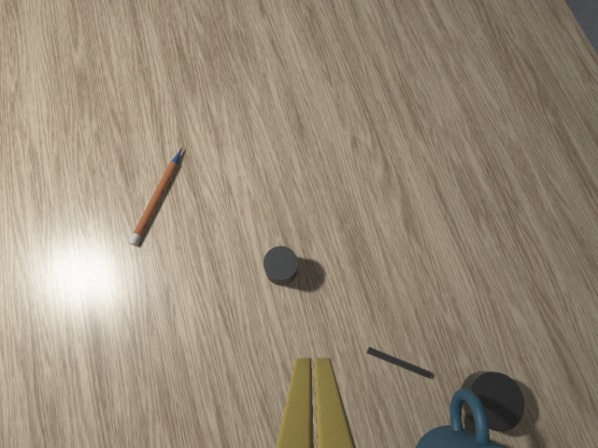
Tell me which of the cylinder seen at (x=280, y=265) and the surface at (x=47, y=8) is more distant from the lens.
The surface at (x=47, y=8).
The surface at (x=488, y=59) or the pen seen at (x=154, y=200): which one is nearer the camera?
The pen seen at (x=154, y=200).
What is the true 3D distance from the surface at (x=488, y=59) to the surface at (x=16, y=70)?
0.588 m.
Could you estimate how far the surface at (x=13, y=95) is from the camera?
0.497 m.
How far from the camera would you say the surface at (x=16, y=70) is?
0.508 m.
What is the distance between the camera and the surface at (x=533, y=46)?
0.531 m.
